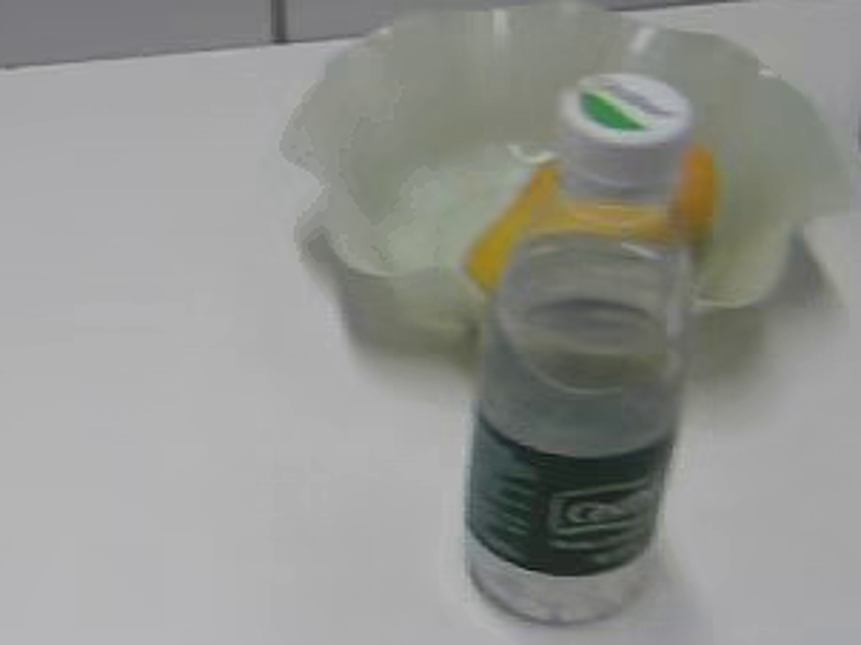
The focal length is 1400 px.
Q1. Does a 9.3 cm opening suffice to grasp the bottle across its width? Yes or no?
A1. Yes.

